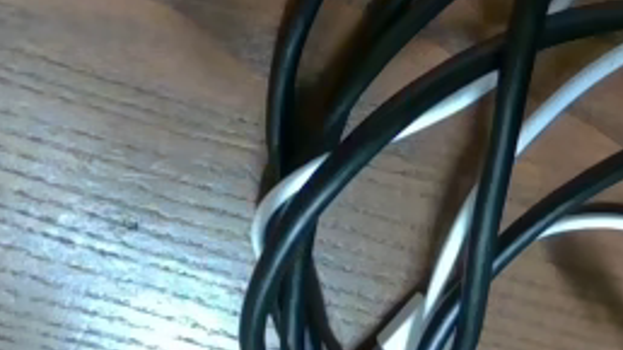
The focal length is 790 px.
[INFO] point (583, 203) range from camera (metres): 0.151
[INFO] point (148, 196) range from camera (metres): 0.150
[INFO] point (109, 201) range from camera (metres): 0.150
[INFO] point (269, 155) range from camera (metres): 0.149
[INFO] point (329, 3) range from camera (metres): 0.142
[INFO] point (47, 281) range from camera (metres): 0.154
